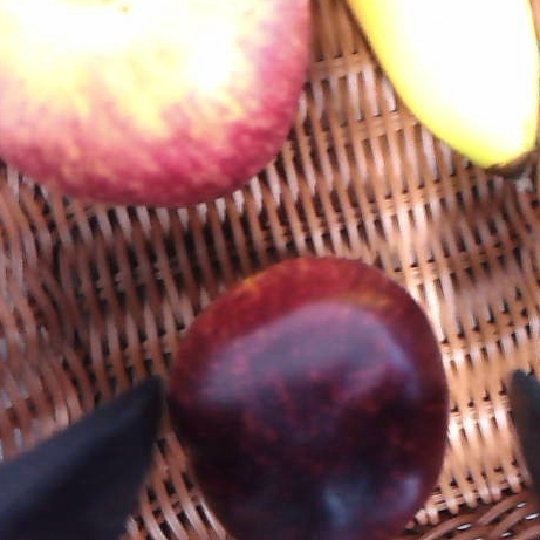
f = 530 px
<question>Counting pixel rows from the top of the image, which of the banana or the apple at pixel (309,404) has the higher row index?</question>
<answer>The apple</answer>
<question>Which horizontal direction in the image must a gripper holding the banana go to deliver it to the apple, right or left?</question>
<answer>Left</answer>
<question>If you stood beside the camera facing the same way as the lens, which side is the banana on, left or right?</question>
<answer>Right</answer>
